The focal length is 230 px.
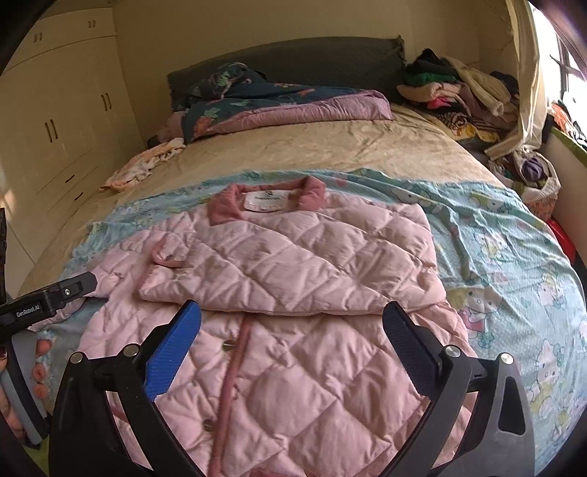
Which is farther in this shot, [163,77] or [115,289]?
[163,77]

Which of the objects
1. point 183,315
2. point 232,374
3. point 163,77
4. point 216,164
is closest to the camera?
point 183,315

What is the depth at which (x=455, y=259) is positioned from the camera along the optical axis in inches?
11.73

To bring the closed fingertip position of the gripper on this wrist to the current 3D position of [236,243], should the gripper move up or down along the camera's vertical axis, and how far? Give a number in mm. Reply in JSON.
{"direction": "up", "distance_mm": 33}

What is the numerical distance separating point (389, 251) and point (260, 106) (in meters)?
1.137

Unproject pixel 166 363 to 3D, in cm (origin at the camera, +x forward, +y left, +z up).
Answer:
(7.1, 5.1, -5.0)

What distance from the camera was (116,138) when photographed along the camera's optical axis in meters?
1.740

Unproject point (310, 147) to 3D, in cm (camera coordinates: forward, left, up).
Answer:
(75.1, -6.6, 33.3)

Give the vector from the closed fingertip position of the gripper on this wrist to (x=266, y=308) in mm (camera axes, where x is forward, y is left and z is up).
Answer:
(113, 30, -39)

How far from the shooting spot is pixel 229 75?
109.0cm

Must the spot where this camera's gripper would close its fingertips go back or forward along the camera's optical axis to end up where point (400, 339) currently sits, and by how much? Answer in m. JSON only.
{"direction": "back", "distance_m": 0.043}

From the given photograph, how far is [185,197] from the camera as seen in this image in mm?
564

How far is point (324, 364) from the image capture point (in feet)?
0.642

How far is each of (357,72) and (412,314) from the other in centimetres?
187.9

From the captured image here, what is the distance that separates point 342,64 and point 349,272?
6.066 feet

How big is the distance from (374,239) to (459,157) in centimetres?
62.7

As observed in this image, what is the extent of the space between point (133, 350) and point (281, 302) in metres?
0.187

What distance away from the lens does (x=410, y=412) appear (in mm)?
135

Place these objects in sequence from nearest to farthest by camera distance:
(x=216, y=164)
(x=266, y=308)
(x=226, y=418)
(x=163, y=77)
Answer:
1. (x=226, y=418)
2. (x=266, y=308)
3. (x=216, y=164)
4. (x=163, y=77)

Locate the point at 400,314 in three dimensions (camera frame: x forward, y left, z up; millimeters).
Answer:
(90, -49, -33)

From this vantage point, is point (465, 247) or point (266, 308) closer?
point (266, 308)

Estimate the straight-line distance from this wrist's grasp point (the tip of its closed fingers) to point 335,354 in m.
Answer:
0.114

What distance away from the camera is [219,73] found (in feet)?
3.608

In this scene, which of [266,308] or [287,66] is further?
[287,66]

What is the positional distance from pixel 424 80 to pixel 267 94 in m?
1.084

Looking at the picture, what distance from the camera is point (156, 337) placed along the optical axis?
7.4cm

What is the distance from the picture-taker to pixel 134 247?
384 millimetres
